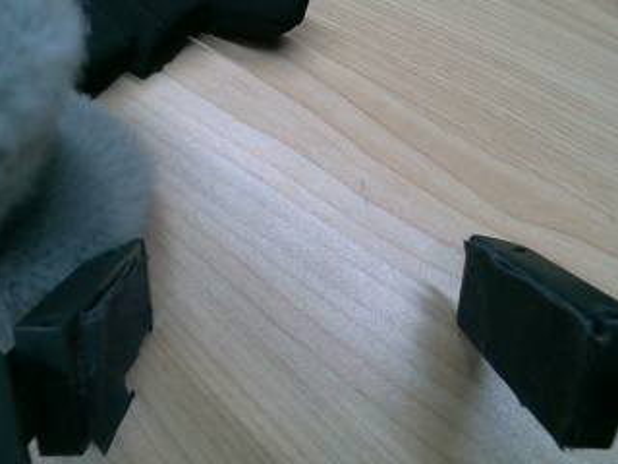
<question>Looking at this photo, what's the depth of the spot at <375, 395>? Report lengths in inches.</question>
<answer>3.8 in</answer>
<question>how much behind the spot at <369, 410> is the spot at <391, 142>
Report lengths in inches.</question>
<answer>1.5 in</answer>
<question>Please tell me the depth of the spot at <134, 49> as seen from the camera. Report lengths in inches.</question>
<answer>5.3 in</answer>
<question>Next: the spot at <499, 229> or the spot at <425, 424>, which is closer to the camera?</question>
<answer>the spot at <425, 424></answer>
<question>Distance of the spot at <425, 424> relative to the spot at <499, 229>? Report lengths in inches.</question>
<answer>2.3 in</answer>
